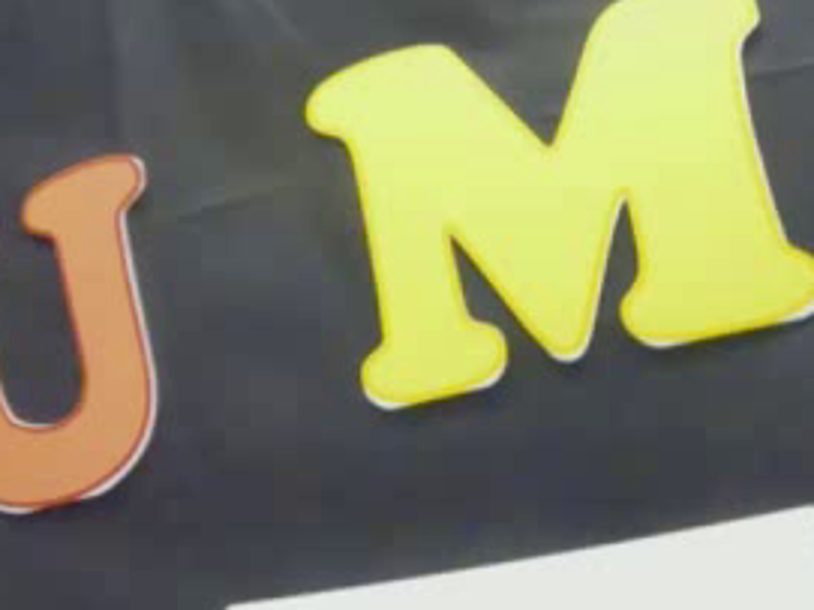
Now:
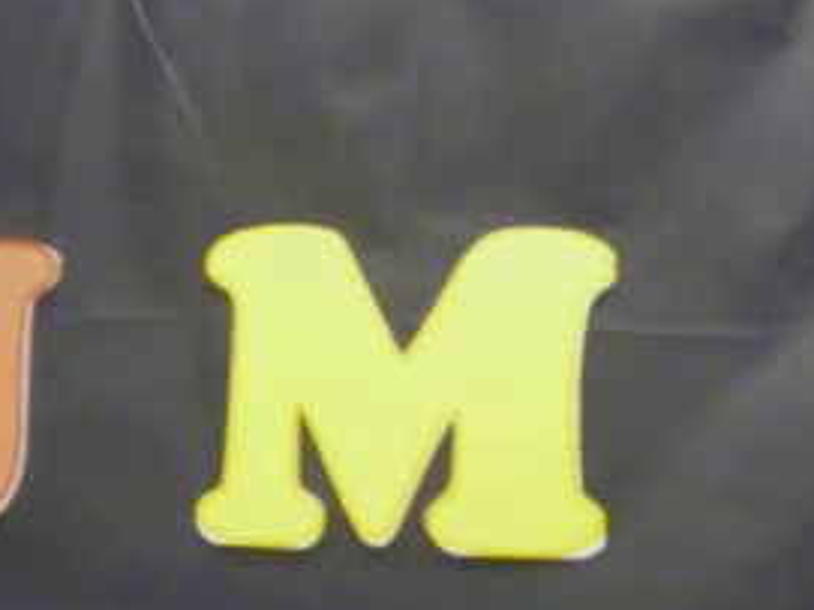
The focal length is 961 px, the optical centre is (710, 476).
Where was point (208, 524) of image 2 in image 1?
[378, 389]
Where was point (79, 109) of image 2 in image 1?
[122, 15]
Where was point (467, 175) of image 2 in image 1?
out of view
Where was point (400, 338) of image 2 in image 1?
[543, 131]
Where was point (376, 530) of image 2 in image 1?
[568, 342]
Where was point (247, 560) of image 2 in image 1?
[430, 417]
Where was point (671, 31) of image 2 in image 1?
out of view
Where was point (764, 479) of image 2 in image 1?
out of view
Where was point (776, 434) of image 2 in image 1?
out of view
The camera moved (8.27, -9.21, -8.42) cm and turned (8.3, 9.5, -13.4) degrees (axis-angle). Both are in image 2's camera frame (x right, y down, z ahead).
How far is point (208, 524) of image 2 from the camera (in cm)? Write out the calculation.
Same point in image 1: (378, 389)
Lens distortion: too large to triangulate
Depth ≈ 73.5 cm
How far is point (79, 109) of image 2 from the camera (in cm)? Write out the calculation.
Same point in image 1: (122, 15)
Lens distortion: too large to triangulate
Depth ≈ 64.5 cm
